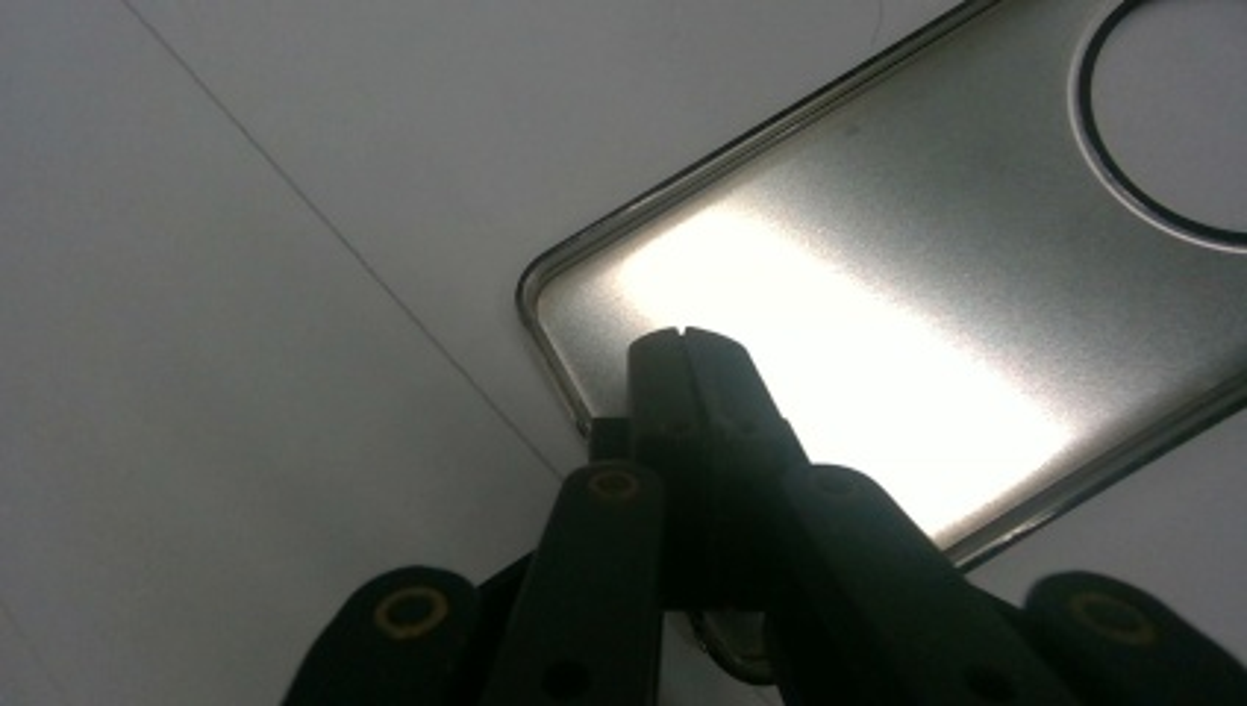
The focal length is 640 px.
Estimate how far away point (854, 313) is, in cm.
11.5
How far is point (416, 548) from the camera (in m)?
0.11
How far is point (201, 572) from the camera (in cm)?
11.7
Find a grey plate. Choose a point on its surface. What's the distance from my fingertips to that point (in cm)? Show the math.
Where the fingertips would meet: pixel (673, 389), depth ≈ 11.2 cm
Grey plate: pixel (983, 322), depth ≈ 11.2 cm
Forward = object depth - fingertip depth = 11.2 - 11.2 = 0.0 cm
Right of the fingertips ≈ 5.5 cm
Down from the fingertips ≈ -1.2 cm
Straight-line distance = √(forward² + right² + down²) = √(0.0² + 5.5² + (-1.2)²) = 5.6 cm
